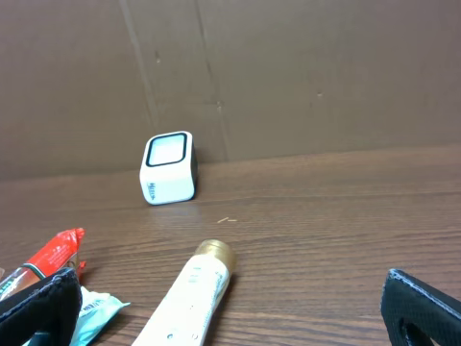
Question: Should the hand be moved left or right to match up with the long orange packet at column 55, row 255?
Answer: The answer is left.

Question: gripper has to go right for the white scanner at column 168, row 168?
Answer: No.

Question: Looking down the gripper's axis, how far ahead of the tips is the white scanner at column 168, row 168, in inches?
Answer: Looks like 16.0 in.

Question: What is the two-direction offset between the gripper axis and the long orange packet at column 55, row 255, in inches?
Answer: Aligning the claw with the long orange packet at column 55, row 255 in the end effector's frame takes 8.0 in to the left and 6.5 in down.

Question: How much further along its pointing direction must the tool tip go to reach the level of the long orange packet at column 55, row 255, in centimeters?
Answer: Approx. 21.3 cm.

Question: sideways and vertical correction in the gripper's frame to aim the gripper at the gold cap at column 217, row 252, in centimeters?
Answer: The alignment correction needed for the gold cap at column 217, row 252 in the tool frame is 1.4 cm to the left and 14.6 cm down.

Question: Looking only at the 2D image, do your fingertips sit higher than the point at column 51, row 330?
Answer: Yes.

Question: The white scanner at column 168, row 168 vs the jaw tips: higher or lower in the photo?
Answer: The white scanner at column 168, row 168 is higher in the photo.

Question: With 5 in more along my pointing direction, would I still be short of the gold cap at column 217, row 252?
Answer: Yes.

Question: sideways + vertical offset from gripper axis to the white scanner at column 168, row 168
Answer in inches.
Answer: To line the gripper up with the white scanner at column 168, row 168 in its own frame, it should move 4.1 in to the left and 5.6 in down.

